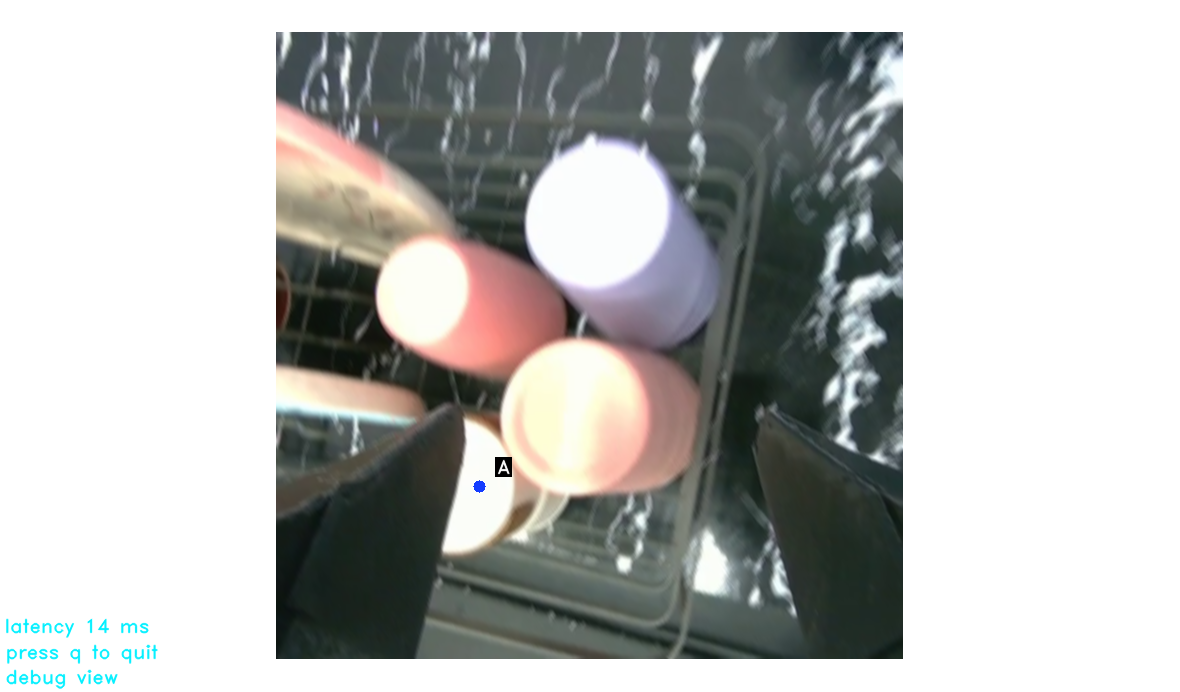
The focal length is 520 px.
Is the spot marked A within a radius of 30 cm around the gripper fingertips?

yes

